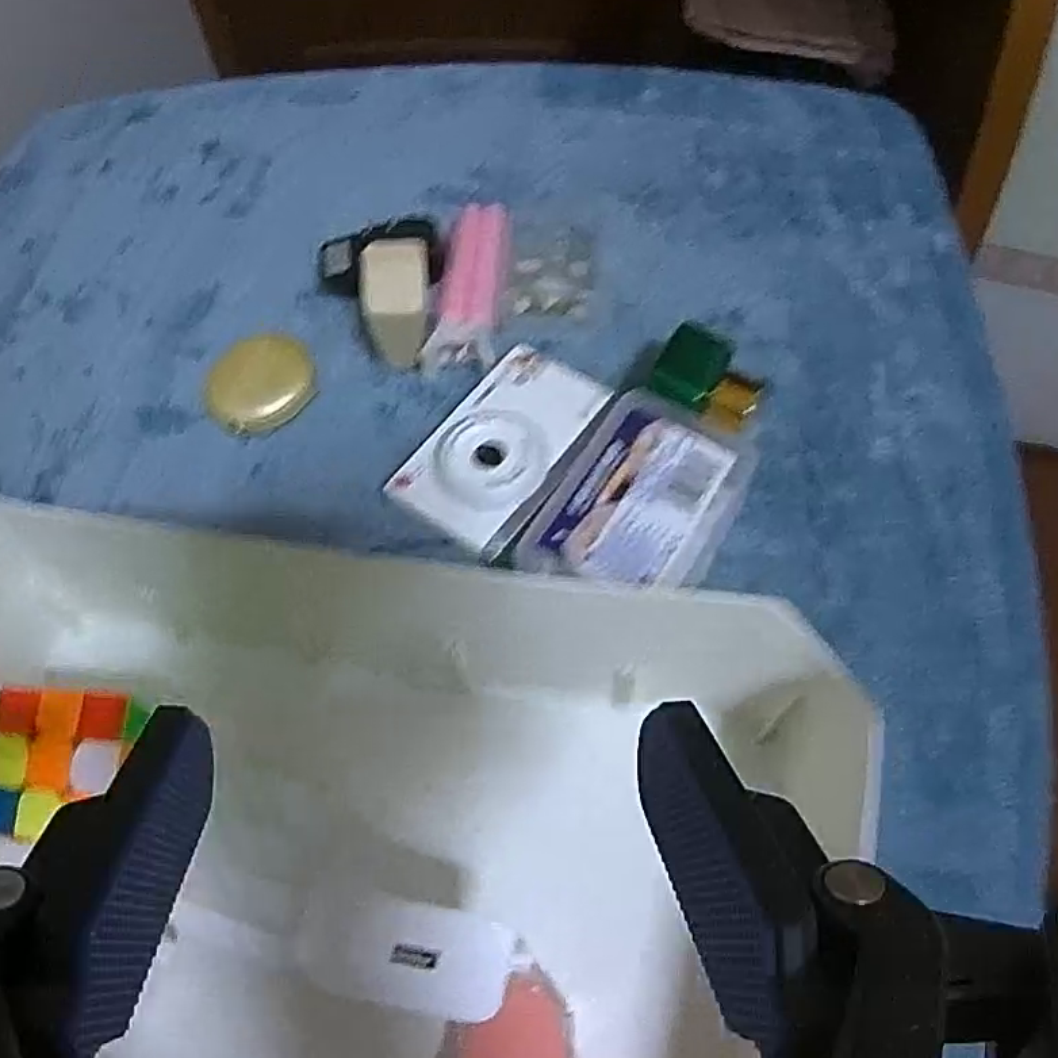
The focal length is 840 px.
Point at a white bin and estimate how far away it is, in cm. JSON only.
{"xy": [823, 698], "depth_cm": 21.7}
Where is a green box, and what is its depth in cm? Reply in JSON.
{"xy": [690, 363], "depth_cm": 30.9}
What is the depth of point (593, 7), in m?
1.209
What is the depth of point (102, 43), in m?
1.139
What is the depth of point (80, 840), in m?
0.080
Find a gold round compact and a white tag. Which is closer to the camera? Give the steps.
Gold round compact: at (261, 383), depth ≈ 36.5 cm
White tag: at (456, 968), depth ≈ 19.8 cm
Depths: 19.8 < 36.5
Closer to the camera: white tag
